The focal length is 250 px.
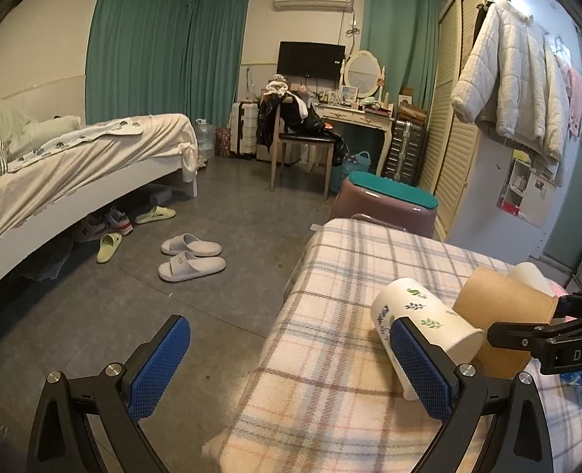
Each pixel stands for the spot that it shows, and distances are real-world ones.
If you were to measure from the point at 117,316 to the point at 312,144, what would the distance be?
61.02 inches

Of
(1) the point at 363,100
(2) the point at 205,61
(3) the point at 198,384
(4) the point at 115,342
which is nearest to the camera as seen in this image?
(3) the point at 198,384

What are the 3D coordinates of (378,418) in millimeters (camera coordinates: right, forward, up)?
(61, 127, -125)

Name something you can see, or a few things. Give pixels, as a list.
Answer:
- bed (80, 163)

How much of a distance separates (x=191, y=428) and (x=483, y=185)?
4.931 ft

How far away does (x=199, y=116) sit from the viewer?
3.004 metres

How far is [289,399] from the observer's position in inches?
5.50

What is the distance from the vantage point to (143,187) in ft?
5.102

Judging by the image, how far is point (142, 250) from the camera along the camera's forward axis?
106.2cm

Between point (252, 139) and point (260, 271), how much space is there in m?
1.887

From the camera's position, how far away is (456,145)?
4.283 feet

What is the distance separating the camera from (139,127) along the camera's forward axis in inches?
39.77

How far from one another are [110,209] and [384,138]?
2336 mm

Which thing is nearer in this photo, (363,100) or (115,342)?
(115,342)

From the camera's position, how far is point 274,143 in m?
1.661

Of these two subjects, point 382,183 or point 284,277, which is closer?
point 382,183

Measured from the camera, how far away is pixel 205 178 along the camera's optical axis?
6.588ft

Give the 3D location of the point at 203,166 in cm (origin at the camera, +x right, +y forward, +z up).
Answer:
(-84.9, 221.6, 69.3)
